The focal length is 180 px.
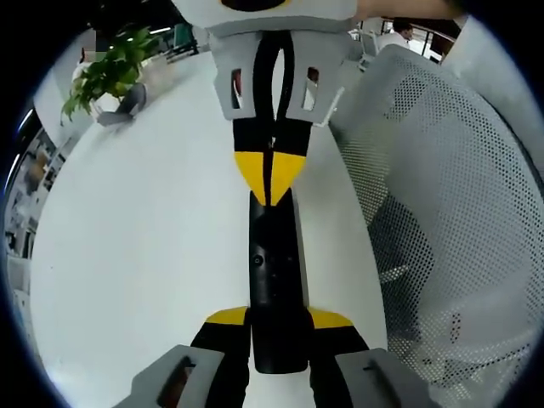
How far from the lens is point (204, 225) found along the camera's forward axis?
16.0 cm

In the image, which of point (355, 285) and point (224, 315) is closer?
point (224, 315)

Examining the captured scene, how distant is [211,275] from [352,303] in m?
0.12

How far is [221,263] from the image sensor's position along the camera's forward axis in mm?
144

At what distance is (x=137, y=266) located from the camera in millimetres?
140

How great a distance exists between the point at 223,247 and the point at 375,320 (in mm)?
144

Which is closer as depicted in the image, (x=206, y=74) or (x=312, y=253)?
(x=312, y=253)

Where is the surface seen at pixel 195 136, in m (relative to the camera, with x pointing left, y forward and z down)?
(0.125, 0.225, -0.121)

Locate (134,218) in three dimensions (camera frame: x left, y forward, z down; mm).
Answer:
(178, 166, 1)

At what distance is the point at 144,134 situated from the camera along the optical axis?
0.25m

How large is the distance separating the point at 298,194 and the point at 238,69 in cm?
12.2

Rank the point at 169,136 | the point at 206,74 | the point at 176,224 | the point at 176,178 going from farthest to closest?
the point at 206,74, the point at 169,136, the point at 176,178, the point at 176,224

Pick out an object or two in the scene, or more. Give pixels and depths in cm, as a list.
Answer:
- white table [144, 254]: 14.6 cm
- black remote control [275, 280]: 11.6 cm

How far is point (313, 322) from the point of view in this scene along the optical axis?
3.35 inches

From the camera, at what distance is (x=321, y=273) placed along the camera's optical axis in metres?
0.14

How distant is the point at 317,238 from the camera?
5.93 inches

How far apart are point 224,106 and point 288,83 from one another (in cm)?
4.2

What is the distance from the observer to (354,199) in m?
0.17
